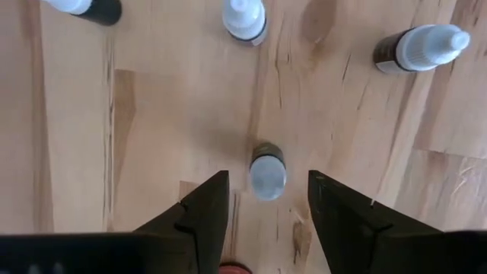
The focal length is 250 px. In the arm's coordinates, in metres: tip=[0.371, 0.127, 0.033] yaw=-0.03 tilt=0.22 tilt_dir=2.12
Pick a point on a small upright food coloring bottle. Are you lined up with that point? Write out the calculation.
Small upright food coloring bottle: at (267, 169)
Spot straight below the gripper: (271, 178)
Gap right in the picture ≈ -0.002 m
Gap up in the picture ≈ 0.003 m
Picture right, in the arm's axes = (cos(yaw), sin(yaw)) = (cos(-0.03), sin(-0.03)) = (1.000, -0.030)
Picture up, in the arm's axes = (-sin(yaw), cos(yaw)) = (0.030, 1.000)
Move = gap right × picture right + gap up × picture up = -0.002 × (1.000, -0.030) + 0.003 × (0.030, 1.000) = (-0.002, 0.003) m
New position = tip + move = (0.371, 0.127) + (-0.002, 0.003) = (0.369, 0.130) m
Distance to move = √((-0.002)² + 0.003²) = 0.004 m
Lined up (within 0.02 m)? 0.004 < 0.02, so yes
